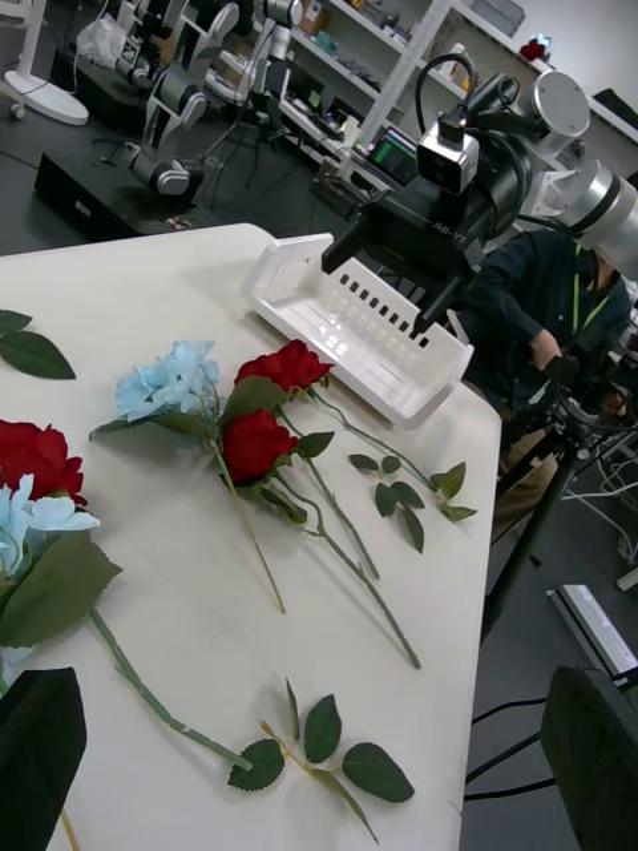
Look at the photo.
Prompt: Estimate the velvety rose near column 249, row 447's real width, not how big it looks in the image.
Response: 70 mm

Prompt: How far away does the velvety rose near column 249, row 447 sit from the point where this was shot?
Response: 539 mm

